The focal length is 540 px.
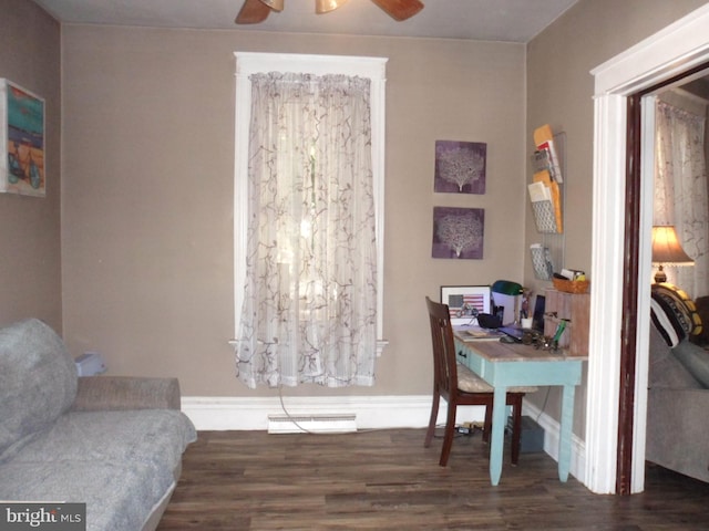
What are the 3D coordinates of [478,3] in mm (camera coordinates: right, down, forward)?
(718, -1523, 3139)

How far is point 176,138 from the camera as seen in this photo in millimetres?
3580

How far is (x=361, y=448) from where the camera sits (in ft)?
11.1

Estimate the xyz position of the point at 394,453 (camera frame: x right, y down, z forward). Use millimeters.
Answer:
(248, 1153, 3316)

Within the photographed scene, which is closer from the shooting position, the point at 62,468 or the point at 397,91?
the point at 62,468

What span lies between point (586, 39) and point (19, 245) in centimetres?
336

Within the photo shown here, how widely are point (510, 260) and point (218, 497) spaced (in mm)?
2404

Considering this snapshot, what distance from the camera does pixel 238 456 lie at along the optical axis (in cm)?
325

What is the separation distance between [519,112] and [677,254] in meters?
1.47

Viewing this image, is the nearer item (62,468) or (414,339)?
(62,468)

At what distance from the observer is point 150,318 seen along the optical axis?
143 inches

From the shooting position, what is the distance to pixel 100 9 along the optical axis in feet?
10.8

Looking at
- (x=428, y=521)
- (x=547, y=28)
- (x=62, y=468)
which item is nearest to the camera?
(x=62, y=468)

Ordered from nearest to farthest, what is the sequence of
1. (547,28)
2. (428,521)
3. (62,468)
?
1. (62,468)
2. (428,521)
3. (547,28)

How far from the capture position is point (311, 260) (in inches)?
139

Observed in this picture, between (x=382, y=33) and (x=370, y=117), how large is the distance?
0.57 meters

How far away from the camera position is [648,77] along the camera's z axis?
8.15ft

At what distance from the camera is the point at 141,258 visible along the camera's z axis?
3604 millimetres

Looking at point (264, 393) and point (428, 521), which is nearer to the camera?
point (428, 521)

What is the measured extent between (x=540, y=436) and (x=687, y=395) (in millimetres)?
864

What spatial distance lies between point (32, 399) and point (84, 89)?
216 centimetres

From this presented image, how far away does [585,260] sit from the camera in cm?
300

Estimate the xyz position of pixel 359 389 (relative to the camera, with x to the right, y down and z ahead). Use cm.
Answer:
(3, 87, 376)
